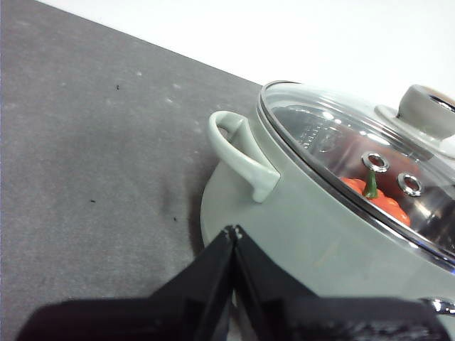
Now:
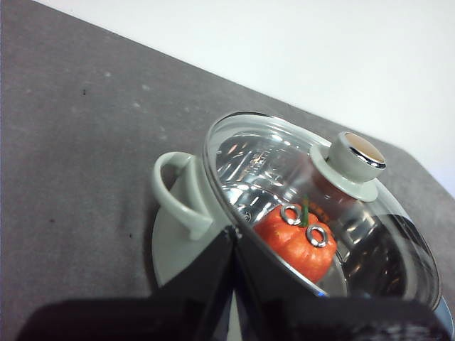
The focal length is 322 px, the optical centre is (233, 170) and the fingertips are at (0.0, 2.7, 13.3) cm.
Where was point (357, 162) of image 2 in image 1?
[439, 111]
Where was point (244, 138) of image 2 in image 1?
[292, 112]
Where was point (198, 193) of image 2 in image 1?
[259, 149]
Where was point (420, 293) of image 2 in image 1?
out of view
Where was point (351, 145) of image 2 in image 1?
[430, 93]
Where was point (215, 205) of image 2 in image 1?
[281, 158]
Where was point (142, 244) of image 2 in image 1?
[187, 228]
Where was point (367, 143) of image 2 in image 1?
[444, 95]
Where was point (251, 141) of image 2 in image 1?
[298, 118]
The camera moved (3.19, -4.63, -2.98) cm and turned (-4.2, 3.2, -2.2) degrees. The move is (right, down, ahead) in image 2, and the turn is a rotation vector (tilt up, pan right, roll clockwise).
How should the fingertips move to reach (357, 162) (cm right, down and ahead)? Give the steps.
Same point in image 1: (439, 111)
Lens distortion: small
With the camera's turn undone = (439, 111) rotated by (4.2, -3.2, 2.2) degrees = (420, 96)
Disparity in y = 96 − 162 = -66 px
Pixels from centre = 96 − 170 = -74 px
Depth = (focal length × move down − pixels from centre × move ahead) / disparity = (322 × (-4.63) − (-74) × (-2.98)) / (-66) = (-1490.86 − 220.52) / (-66) = -1711.38 / (-66) = 25.9 cm
Right of the camera = (x − centre x) × depth / focal length = (357 − 233) × 25.9 / 322 = 10.0 cm
Down from the camera = (y − centre y) × depth / focal length = (162 − 170) × 25.9 / 322 = -0.6 cm
Offset = (right, down, depth) − fingertips = (10.0, -0.6, 25.9) − (0.0, 2.7, 13.3) = (10.0, -3.3, 12.6) cm
Between the fingers? no
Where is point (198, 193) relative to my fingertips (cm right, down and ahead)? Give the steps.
Same point in image 1: (259, 149)
Lens distortion: small
With the camera's turn undone = (259, 149) rotated by (4.2, -3.2, 2.2) degrees = (242, 126)
Disparity in y = 126 − 193 = -67 px
Pixels from centre = 126 − 170 = -44 px
Depth = (focal length × move down − pixels from centre × move ahead) / disparity = (322 × (-4.63) − (-44) × (-2.98)) / (-67) = (-1490.86 − 131.12) / (-67) = -1621.98 / (-67) = 24.2 cm
Right of the camera = (x − centre x) × depth / focal length = (198 − 233) × 24.2 / 322 = -2.6 cm
Down from the camera = (y − centre y) × depth / focal length = (193 − 170) × 24.2 / 322 = 1.7 cm
Offset = (right, down, depth) − fingertips = (-2.6, 1.7, 24.2) − (0.0, 2.7, 13.3) = (-2.6, -1.0, 10.9) cm
Between the fingers? no
